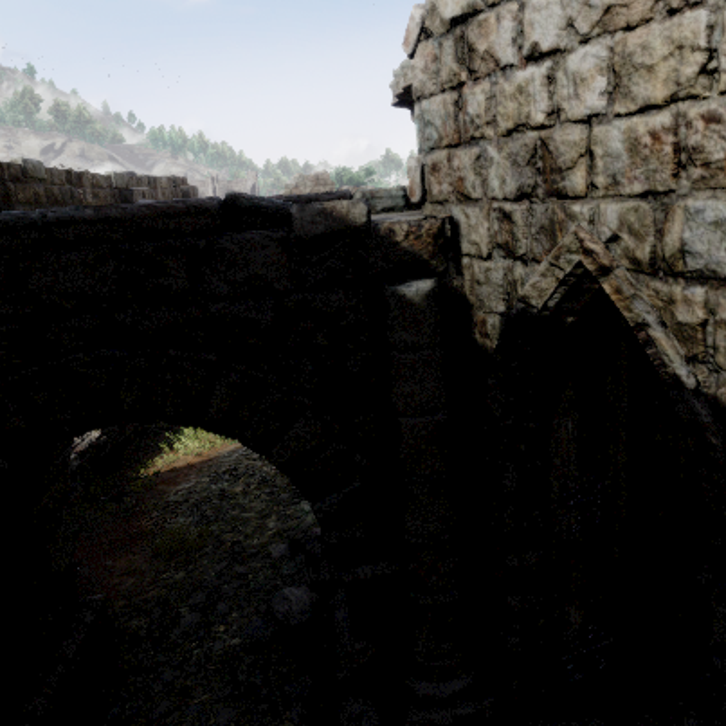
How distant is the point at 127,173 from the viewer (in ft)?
54.0

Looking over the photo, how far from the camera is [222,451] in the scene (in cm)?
1398

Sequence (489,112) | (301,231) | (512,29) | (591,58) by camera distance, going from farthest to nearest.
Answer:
(301,231) > (489,112) > (512,29) > (591,58)

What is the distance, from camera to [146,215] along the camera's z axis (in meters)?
4.13

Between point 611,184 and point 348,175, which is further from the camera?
point 348,175

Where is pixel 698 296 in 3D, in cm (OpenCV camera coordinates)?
(162, -32, 262)

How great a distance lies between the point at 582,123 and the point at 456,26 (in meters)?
1.46

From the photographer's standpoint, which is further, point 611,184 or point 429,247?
point 429,247

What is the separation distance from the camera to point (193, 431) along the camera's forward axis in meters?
14.3

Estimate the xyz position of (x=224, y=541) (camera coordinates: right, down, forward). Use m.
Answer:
(-2.14, 2.75, 9.76)

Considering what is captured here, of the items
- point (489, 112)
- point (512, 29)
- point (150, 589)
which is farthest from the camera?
point (150, 589)

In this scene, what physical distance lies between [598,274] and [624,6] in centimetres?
139

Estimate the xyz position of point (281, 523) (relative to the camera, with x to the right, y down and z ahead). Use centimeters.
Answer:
(-129, 259, 1006)

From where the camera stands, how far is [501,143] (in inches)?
145

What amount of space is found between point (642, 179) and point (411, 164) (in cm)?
230

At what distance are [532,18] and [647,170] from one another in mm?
1260

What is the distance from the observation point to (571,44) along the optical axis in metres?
2.95

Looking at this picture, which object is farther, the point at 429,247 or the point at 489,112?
the point at 429,247

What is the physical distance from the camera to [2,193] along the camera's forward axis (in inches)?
417

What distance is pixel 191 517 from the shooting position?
10.8 m

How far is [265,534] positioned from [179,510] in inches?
86.9

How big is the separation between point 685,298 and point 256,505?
30.5 feet

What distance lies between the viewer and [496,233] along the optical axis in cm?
395
